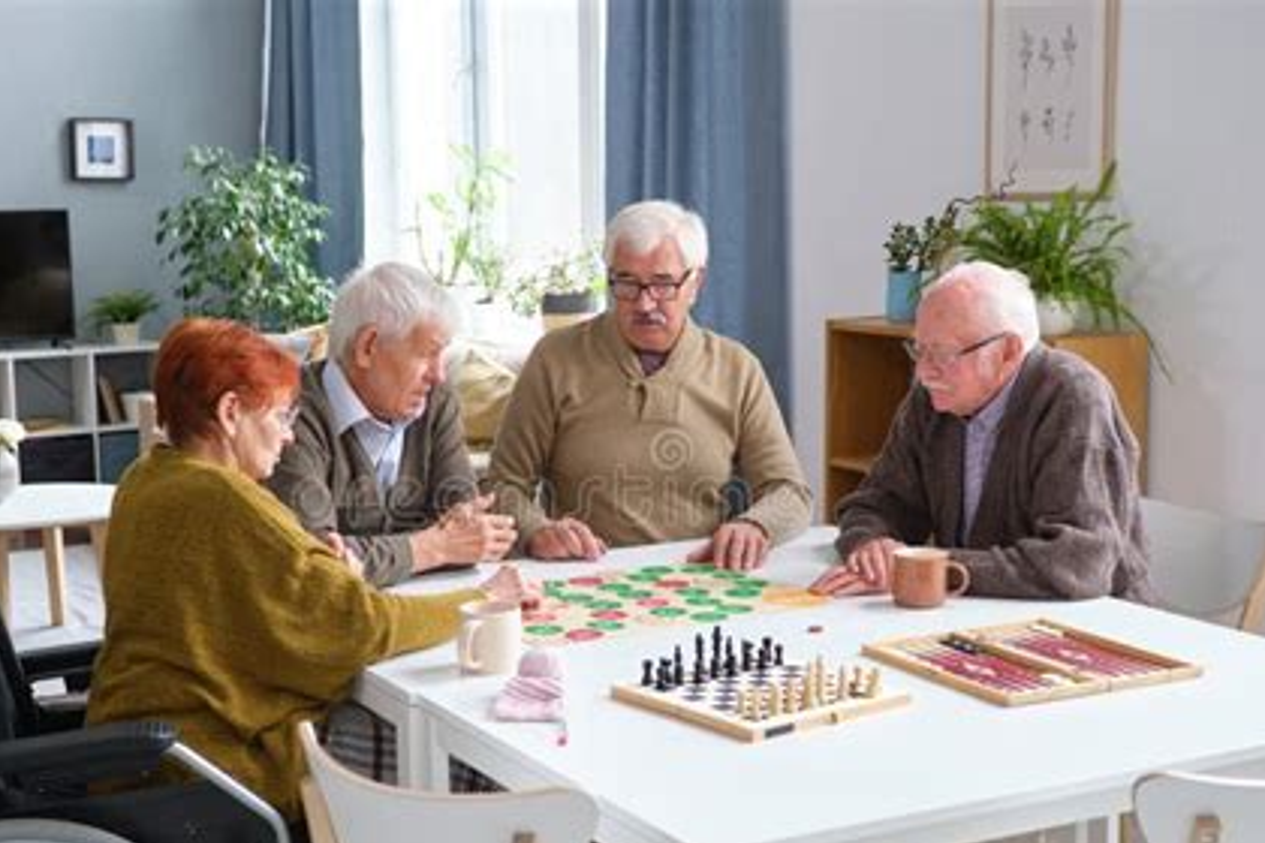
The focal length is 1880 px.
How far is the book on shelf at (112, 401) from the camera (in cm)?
792.6
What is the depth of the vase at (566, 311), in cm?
607.0
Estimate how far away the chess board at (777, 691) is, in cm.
222.9
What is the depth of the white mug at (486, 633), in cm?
239.6
